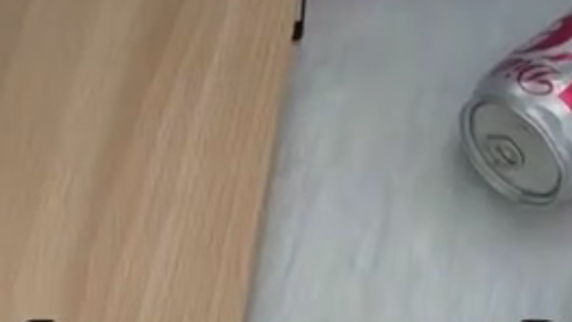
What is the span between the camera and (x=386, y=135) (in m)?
0.339

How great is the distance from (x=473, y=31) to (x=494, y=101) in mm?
86

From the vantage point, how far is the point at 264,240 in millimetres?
313

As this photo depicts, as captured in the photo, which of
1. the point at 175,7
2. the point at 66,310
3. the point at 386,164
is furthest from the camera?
the point at 386,164

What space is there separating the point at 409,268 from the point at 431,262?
0.010 metres

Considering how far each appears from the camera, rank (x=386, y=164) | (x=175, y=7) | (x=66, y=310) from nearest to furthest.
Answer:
(x=66, y=310)
(x=175, y=7)
(x=386, y=164)

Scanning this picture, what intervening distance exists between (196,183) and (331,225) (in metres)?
0.074

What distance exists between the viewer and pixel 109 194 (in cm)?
26.7

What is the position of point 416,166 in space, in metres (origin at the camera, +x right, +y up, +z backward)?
(0.059, -0.003, -0.333)

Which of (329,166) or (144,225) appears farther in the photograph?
(329,166)

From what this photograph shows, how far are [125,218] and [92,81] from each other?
6.3cm

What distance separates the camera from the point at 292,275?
30.7cm

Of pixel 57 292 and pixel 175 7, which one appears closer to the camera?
pixel 57 292

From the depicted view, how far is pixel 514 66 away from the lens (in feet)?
0.958

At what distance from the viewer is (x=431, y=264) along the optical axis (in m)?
0.313

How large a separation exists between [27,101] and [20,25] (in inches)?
1.51

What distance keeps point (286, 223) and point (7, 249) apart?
0.122 m

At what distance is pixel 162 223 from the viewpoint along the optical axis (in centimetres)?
26.4

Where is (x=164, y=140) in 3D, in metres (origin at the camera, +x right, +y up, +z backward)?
(-0.049, 0.008, -0.279)

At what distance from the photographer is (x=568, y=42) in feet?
0.954

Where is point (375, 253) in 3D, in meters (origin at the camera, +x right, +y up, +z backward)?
(0.038, -0.041, -0.313)

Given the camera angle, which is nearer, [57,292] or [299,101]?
[57,292]

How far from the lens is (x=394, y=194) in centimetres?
32.6
